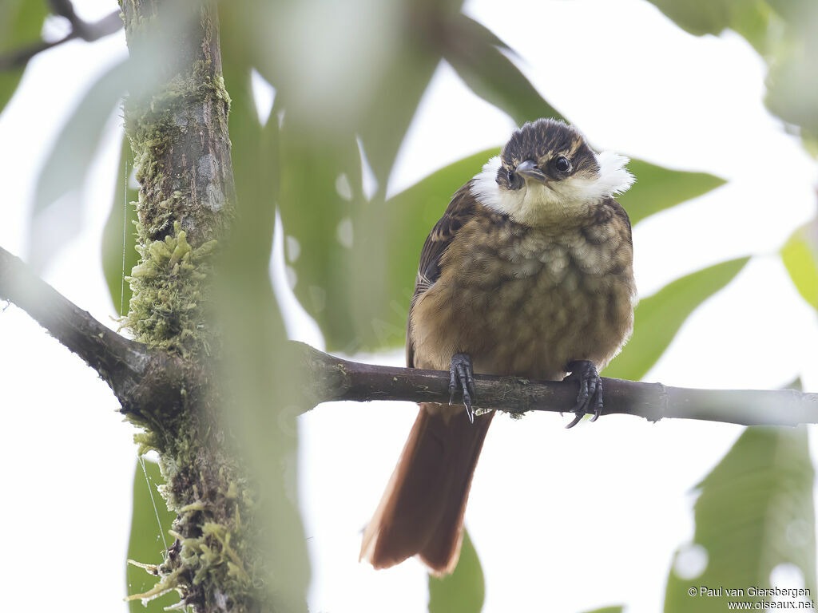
Find the distance between the bird near <507, 317> and the spot at <65, 225>.
A) 204 millimeters
B) 363 millimeters
C) 114 millimeters
D) 648 millimeters
A
Guess how far the spot at <263, 423> is from the lens.
A) 663 millimeters
B) 409 millimeters
C) 253 millimeters
D) 156 millimeters
C
How far apart are the spot at <751, 473> and the spot at <728, 470> in real space, point to point?
7 millimeters
What's the difference between how far the spot at <751, 473> is and how far the spot at <65, 225> is from the camera?
A) 232 millimeters
B) 117 millimeters
C) 458 millimeters
D) 905 millimeters
B
In this photo, does the bird near <507, 317> lie less than 300 millimeters from the point the shot was taken from?
A) Yes
B) No
B
Let me know the depth of the spot at <728, 470>.
A) 421 millimeters
B) 848 millimeters
A
